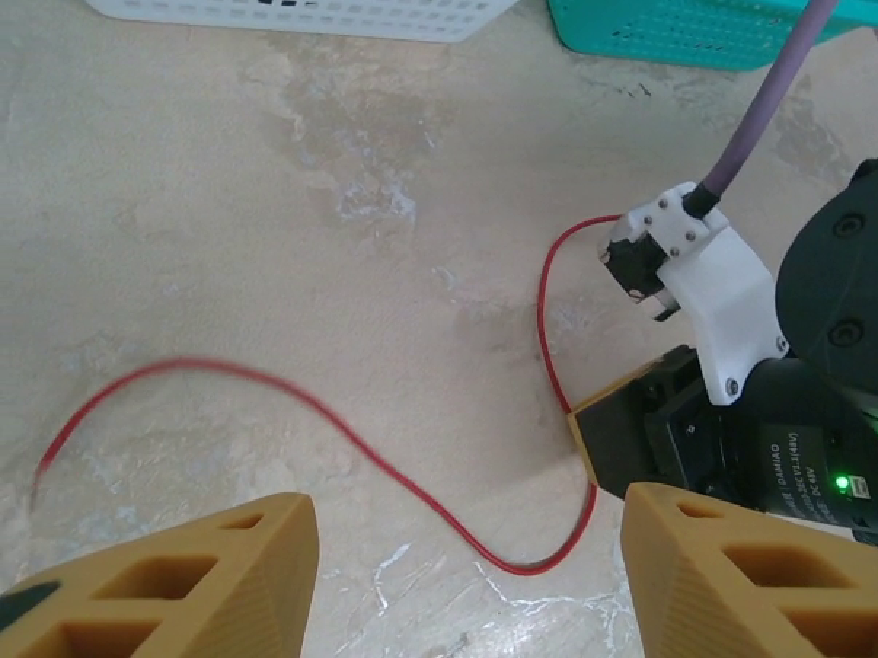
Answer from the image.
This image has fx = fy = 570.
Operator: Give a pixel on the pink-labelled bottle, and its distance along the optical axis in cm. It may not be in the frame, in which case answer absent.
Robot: absent
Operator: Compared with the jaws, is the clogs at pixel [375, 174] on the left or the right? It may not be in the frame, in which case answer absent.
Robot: absent
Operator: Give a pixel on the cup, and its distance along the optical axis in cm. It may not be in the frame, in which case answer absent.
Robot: absent
